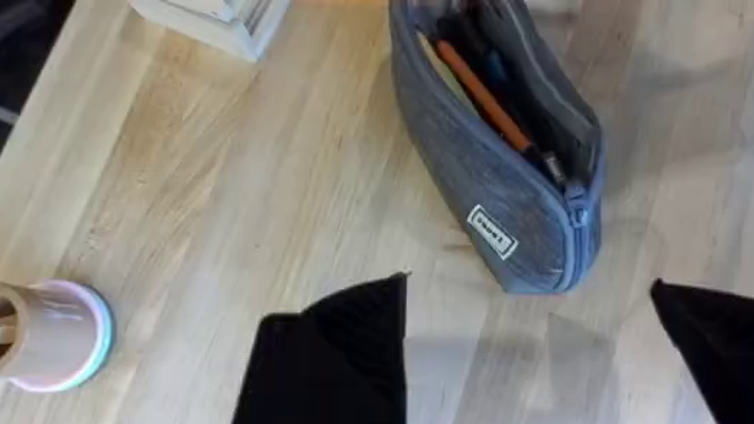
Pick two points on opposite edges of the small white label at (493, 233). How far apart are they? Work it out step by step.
True span ≈ 3.9 cm
Edge pixels: (471, 211), (512, 252)
Apparent span = √((512 - 471)² + (252 - 211)²) = 58 px
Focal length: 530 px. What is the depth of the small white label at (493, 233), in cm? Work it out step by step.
Distance = focal length · true span / apparent span = 530 · 3.9 / 58 = 35.6 cm
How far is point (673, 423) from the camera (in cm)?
35.5
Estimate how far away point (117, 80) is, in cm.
43.1
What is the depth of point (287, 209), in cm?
40.0
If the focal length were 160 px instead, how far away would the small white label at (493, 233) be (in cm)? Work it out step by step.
Distance = focal length · true span / apparent span = 160 · 3.9 / 58 = 10.8 cm
